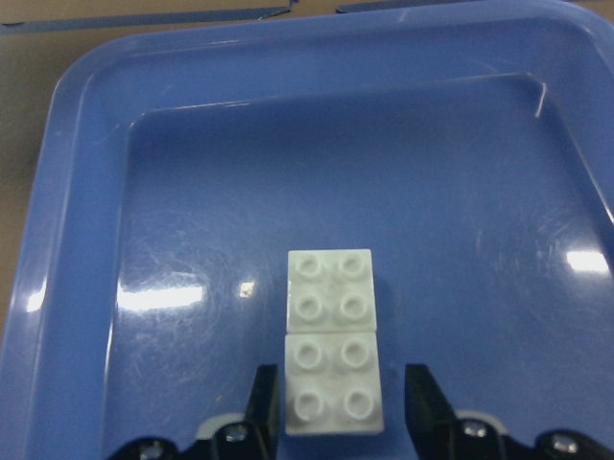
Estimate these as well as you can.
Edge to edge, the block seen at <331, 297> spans 3 centimetres.
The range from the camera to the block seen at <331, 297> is 16 centimetres.
